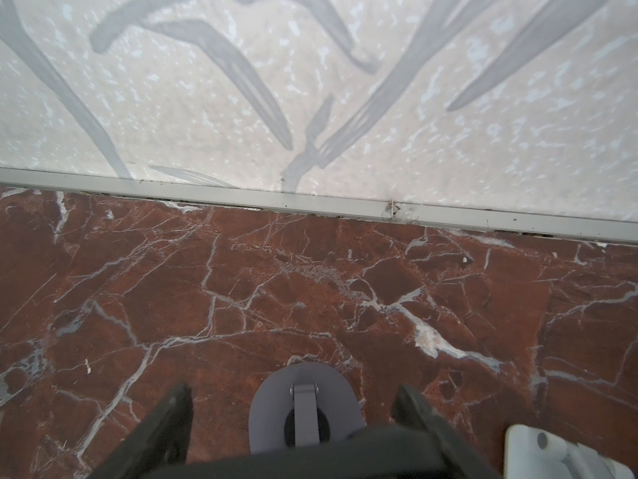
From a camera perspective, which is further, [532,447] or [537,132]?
[537,132]

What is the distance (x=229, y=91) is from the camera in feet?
0.71

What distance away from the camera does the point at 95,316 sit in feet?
0.72

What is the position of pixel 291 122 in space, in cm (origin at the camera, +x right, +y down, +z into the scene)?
(-2.6, -9.7, 23.9)

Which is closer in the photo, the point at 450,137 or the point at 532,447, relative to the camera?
the point at 532,447

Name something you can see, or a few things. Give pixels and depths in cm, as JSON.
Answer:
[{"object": "grey phone stand", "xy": [306, 410], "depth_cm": 18.3}]

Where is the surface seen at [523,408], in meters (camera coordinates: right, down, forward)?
(0.146, 0.114, 0.212)

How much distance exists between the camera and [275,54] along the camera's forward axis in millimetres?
192

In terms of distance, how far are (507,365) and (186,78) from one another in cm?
32.9

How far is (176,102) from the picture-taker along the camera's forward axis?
0.743 ft

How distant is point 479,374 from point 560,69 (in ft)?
0.67

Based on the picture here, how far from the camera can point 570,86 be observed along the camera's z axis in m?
0.21

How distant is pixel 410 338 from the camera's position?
0.23 meters

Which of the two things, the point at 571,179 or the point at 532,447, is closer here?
the point at 532,447

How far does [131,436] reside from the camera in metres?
0.06

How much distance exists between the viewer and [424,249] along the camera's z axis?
26.5 centimetres

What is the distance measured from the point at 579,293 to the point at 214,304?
0.31m

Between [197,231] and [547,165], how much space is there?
1.075ft
